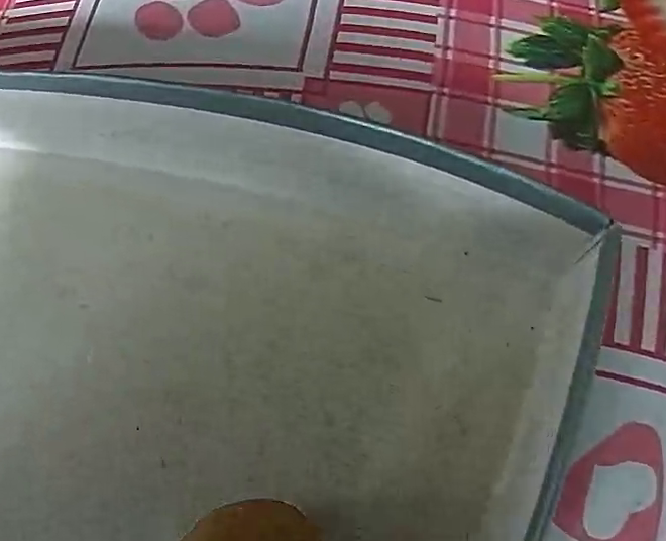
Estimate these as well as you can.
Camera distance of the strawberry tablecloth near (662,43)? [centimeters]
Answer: Approximately 14.6 cm.
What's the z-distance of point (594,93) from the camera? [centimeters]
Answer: Depth: 14.4 cm.
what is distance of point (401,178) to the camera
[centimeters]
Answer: I'd say 11.7 cm.
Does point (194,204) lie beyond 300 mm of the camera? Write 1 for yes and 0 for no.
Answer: 0
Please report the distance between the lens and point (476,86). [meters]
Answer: I'd say 0.147 m.
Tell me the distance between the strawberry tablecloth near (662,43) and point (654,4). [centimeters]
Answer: The distance is about 1.5 cm.
